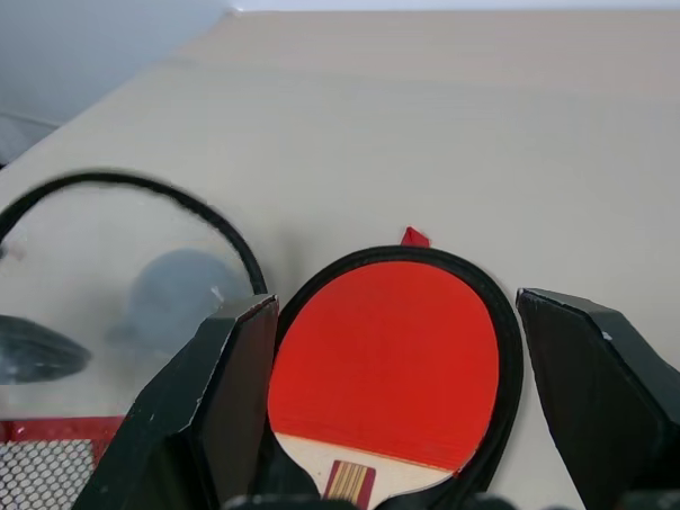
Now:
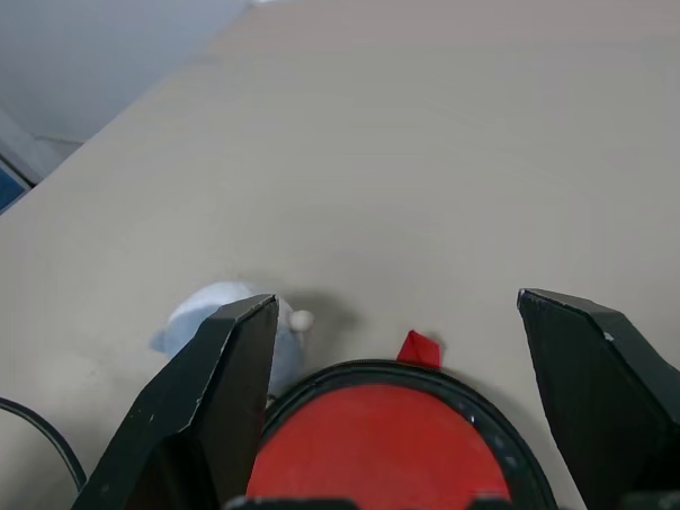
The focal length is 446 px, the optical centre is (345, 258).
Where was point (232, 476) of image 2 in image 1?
on the gripper
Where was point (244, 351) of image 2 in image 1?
on the gripper
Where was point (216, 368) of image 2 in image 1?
on the gripper
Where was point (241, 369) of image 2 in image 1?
on the gripper
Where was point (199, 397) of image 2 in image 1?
on the gripper
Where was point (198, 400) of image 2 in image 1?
on the gripper
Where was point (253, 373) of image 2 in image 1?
on the gripper
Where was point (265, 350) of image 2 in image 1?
on the gripper
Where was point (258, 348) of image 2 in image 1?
on the gripper
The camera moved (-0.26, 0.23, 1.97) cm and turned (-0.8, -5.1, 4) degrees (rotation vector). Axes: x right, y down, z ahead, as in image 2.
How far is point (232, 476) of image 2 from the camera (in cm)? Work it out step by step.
Match in image 1: it moves with the camera, so can't triangulate
Depth ~ 6.9 cm
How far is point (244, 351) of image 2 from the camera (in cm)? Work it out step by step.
Match in image 1: it moves with the camera, so can't triangulate
Depth ~ 7.7 cm
